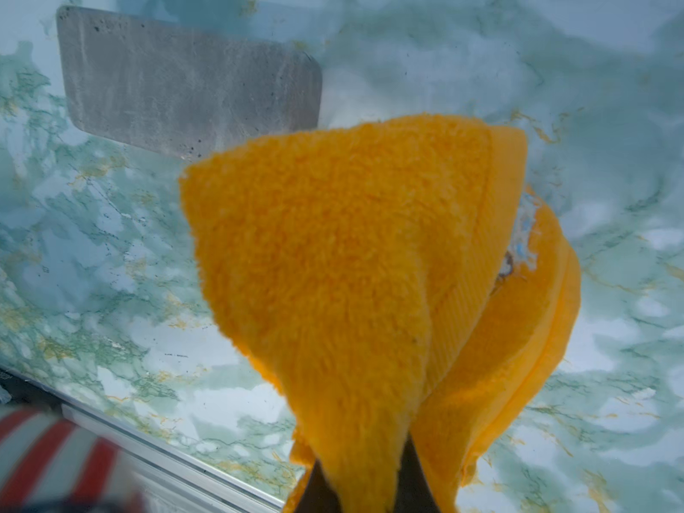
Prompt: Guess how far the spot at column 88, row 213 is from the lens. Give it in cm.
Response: approximately 25.4 cm

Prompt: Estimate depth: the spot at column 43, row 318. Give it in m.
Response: approximately 0.315 m

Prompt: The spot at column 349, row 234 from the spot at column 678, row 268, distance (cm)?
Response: approximately 19.8 cm

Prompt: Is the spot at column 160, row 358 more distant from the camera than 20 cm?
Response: yep

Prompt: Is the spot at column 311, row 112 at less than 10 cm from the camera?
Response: nope

